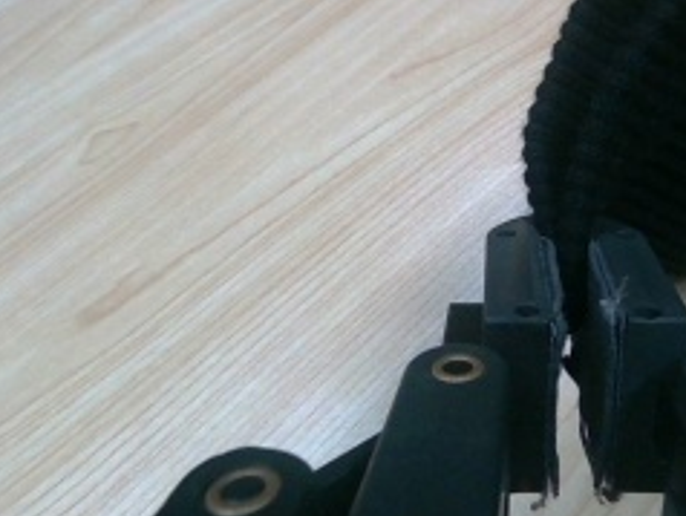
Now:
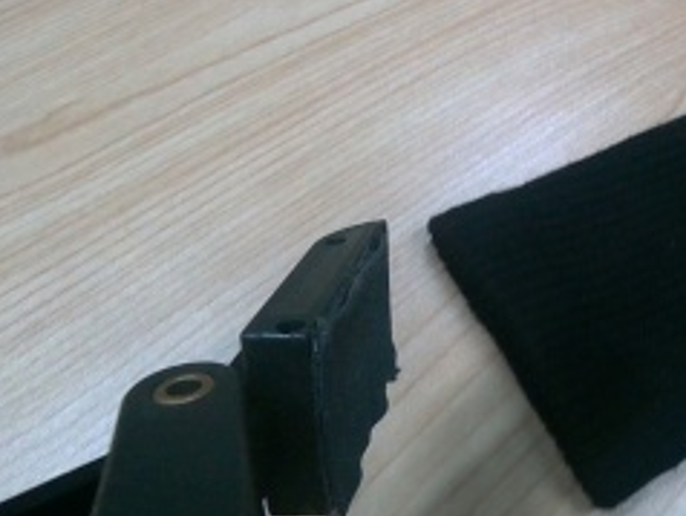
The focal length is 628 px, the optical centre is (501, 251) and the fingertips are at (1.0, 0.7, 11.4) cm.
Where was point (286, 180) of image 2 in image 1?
[328, 306]
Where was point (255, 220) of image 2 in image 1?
[303, 350]
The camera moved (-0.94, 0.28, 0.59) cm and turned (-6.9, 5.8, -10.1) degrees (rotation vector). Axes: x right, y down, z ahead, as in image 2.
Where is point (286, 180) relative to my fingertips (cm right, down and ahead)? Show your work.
Match in image 1: (328, 306)
Lens distortion: small
Without the rotation = (328, 306) rotated by (6.9, -5.8, 10.1) degrees = (257, 193)
Shift in x = 257 - 286 = -29 px
Pixels from centre = 257 - 501 = -244 px
Depth = (focal length · move right - pixels from centre · move ahead) / shift = (628 · (-0.94) - (-244) · 0.59) / (-29) = (-590.32 - (-143.96)) / (-29) = -446.36 / (-29) = 15.4 cm
Right of the camera = (x - centre x) · depth / focal length = (286 - 501) · 15.4 / 628 = -5.3 cm
Down from the camera = (y - centre y) · depth / focal length = (180 - 251) · 15.4 / 628 = -1.7 cm
Offset = (right, down, depth) - fingertips = (-5.3, -1.7, 15.4) - (1.0, 0.7, 11.4) = (-6.3, -2.4, 4.0) cm
Is that point where the fingertips would close? no
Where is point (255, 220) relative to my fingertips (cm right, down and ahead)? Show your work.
Match in image 1: (303, 350)
Lens distortion: small
Without the rotation = (303, 350) rotated by (6.9, -5.8, 10.1) degrees = (225, 233)
Shift in x = 225 - 255 = -30 px
Pixels from centre = 225 - 501 = -276 px
Depth = (focal length · move right - pixels from centre · move ahead) / shift = (628 · (-0.94) - (-276) · 0.59) / (-30) = (-590.32 - (-162.84)) / (-30) = -427.48 / (-30) = 14.2 cm
Right of the camera = (x - centre x) · depth / focal length = (255 - 501) · 14.2 / 628 = -5.6 cm
Down from the camera = (y - centre y) · depth / focal length = (220 - 251) · 14.2 / 628 = -0.7 cm
Offset = (right, down, depth) - fingertips = (-5.6, -0.7, 14.2) - (1.0, 0.7, 11.4) = (-6.6, -1.4, 2.8) cm
Is that point where the fingertips would close? no
